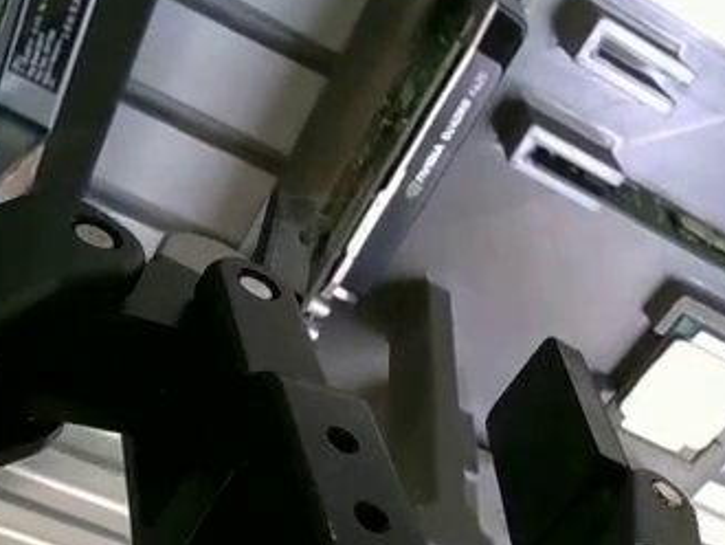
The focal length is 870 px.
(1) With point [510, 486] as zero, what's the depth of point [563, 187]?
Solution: 0.135m.
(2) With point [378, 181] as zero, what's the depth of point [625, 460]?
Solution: -0.104m.
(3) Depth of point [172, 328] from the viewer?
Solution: 0.104m.
